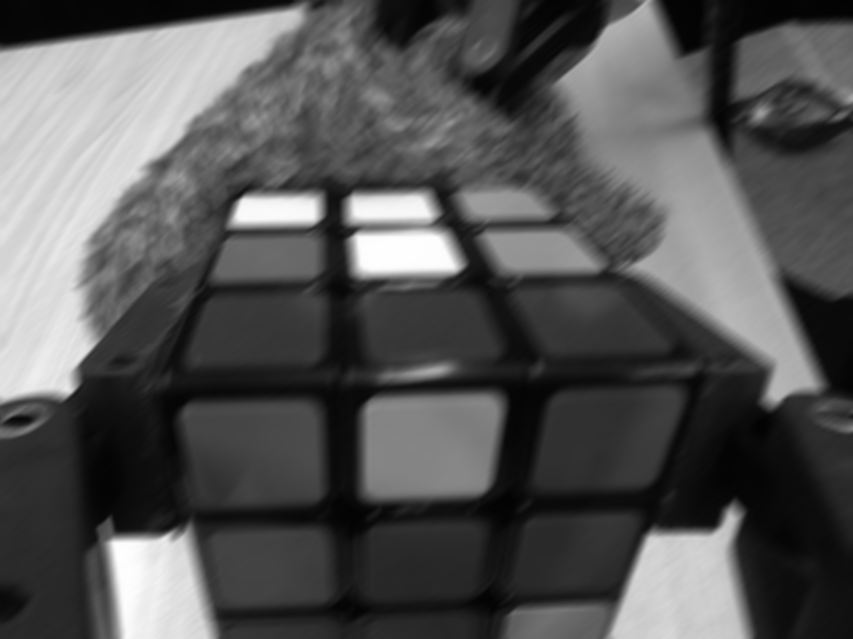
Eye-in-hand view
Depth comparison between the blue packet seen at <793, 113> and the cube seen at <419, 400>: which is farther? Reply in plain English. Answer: Of the blue packet seen at <793, 113> and the cube seen at <419, 400>, the one with the larger depth is the blue packet.
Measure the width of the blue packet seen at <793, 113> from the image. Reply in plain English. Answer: The width of the blue packet seen at <793, 113> is 16.8 cm.
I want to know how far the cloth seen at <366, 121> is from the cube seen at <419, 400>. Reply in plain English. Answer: The real-world distance between the cloth seen at <366, 121> and the cube seen at <419, 400> is approximately 6.8 cm.
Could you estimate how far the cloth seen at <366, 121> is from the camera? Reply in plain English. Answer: The distance between the camera and the cloth seen at <366, 121> comes out to 11.5 cm.
